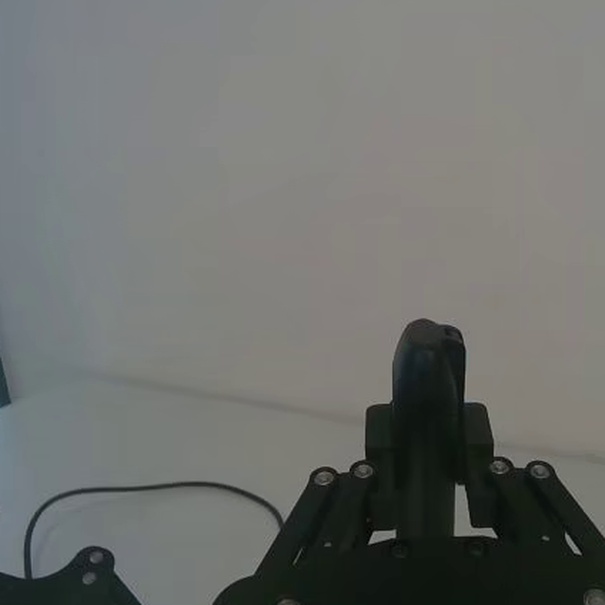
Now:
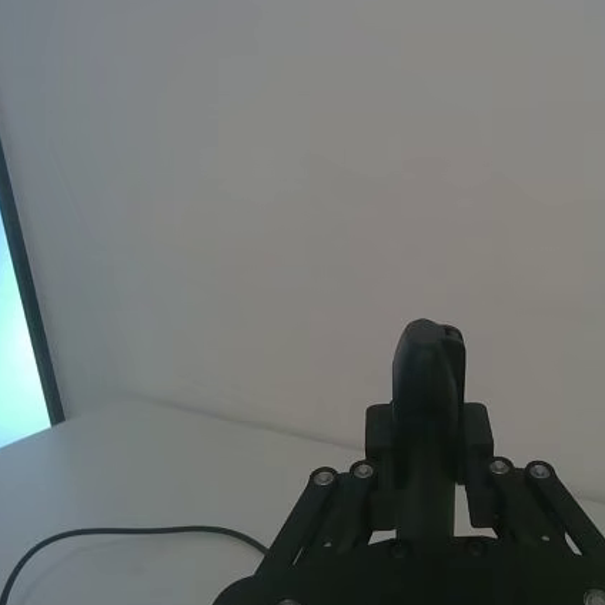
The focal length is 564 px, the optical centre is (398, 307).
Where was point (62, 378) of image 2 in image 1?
[10, 362]
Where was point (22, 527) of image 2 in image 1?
[21, 494]
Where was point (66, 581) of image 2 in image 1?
[81, 533]
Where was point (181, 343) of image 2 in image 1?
[145, 326]
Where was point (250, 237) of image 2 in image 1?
[218, 231]
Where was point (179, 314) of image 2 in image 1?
[143, 300]
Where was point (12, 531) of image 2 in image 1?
[12, 498]
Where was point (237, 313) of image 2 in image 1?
[203, 298]
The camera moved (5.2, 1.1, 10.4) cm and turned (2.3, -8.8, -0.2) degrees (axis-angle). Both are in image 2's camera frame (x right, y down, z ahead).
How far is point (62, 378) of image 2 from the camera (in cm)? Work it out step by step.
Same point in image 1: (10, 362)
Lens distortion: small
With the camera's turn undone = (10, 362) rotated by (-2.3, 8.8, 0.2) degrees = (125, 378)
Disparity in x = 125 − 62 = 63 px
Pixels from centre = 125 − 398 = -273 px
Depth = (focal length × move right − pixels from centre × move ahead) ÷ disparity = (564 × 5.2 − (-273) × 10.4) ÷ 63 = (2932.8 − (-2839.2)) ÷ 63 = 5772 ÷ 63 = 91.6 cm
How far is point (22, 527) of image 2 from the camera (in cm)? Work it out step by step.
Same point in image 1: (21, 494)
Lens distortion: small
With the camera's turn undone = (21, 494) rotated by (-2.3, 8.8, 0.2) degrees = (131, 502)
Disparity in x = 131 − 22 = 109 px
Pixels from centre = 131 − 398 = -267 px
Depth = (focal length × move right − pixels from centre × move ahead) ÷ disparity = (564 × 5.2 − (-267) × 10.4) ÷ 109 = (2932.8 − (-2776.8)) ÷ 109 = 5709.6 ÷ 109 = 52.4 cm
